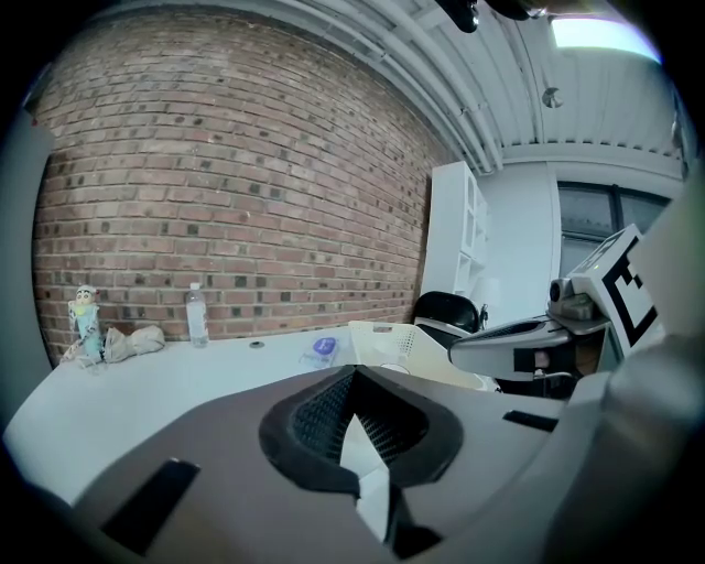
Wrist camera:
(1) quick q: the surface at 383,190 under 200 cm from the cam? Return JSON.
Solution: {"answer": true}
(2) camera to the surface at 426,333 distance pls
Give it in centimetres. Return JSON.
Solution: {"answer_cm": 108.8}
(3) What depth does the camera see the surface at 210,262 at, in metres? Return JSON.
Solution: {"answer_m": 0.480}
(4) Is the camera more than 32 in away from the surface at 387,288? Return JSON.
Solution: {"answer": true}
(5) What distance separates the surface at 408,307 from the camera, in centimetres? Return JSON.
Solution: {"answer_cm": 122.2}
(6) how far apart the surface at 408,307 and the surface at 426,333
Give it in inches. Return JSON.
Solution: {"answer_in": 9.2}
